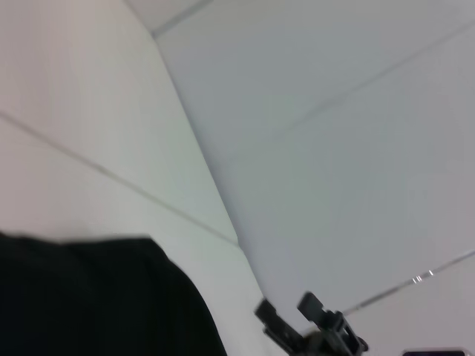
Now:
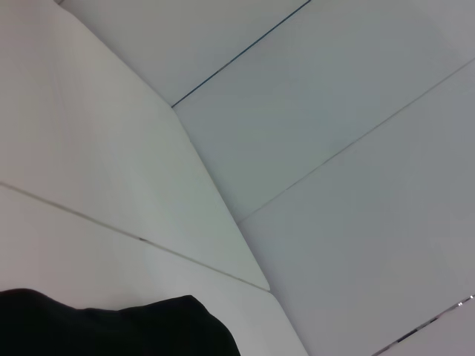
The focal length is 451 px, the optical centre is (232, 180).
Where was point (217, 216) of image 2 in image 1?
[190, 161]
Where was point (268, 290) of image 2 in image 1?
[236, 242]
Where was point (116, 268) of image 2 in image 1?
[66, 197]
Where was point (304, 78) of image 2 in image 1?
[298, 24]
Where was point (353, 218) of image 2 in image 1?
[332, 177]
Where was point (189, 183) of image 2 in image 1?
[164, 122]
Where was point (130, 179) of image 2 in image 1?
[96, 106]
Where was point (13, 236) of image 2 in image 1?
out of view
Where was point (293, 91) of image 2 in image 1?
[285, 36]
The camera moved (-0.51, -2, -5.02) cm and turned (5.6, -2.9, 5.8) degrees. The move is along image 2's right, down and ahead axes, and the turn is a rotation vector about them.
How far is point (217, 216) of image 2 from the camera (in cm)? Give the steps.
Match in image 1: (190, 161)
Lens distortion: small
Without the rotation = (190, 161) rotated by (-5.6, 2.9, -5.8) degrees = (213, 208)
Disparity in y = 208 - 216 = -8 px, too small to triangulate
Depth: about 89.7 cm
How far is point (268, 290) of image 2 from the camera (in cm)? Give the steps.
Match in image 1: (236, 242)
Lens distortion: small
Without the rotation = (236, 242) rotated by (-5.6, 2.9, -5.8) degrees = (268, 286)
Disparity in y = 286 - 290 = -4 px, too small to triangulate
Depth: about 89.6 cm
